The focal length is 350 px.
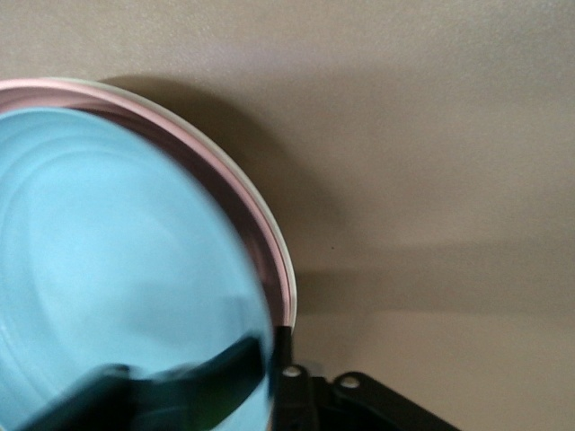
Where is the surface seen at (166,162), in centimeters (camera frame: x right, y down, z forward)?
(-5.1, -2.2, 14.4)

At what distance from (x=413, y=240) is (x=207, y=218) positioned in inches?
3.77

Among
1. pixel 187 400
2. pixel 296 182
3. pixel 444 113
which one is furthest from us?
pixel 296 182

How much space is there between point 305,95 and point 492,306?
135mm

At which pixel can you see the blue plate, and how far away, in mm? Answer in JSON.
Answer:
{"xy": [117, 268], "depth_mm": 171}

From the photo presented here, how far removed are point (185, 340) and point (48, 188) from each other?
0.323 ft

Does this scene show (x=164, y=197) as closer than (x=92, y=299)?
Yes

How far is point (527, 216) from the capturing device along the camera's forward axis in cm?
14.8

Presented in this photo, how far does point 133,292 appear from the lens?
0.174 m

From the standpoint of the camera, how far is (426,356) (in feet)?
0.623

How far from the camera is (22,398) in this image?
195 millimetres

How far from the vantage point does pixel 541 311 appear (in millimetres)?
164

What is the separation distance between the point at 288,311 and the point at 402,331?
0.222 ft

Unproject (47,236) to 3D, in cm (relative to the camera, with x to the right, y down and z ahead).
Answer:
(-12.2, 1.0, 17.3)

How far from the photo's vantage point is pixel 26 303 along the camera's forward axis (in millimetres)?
187

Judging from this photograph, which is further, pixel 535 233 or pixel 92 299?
pixel 92 299

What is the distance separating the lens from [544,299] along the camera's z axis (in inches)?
6.36

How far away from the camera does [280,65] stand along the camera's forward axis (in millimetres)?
144
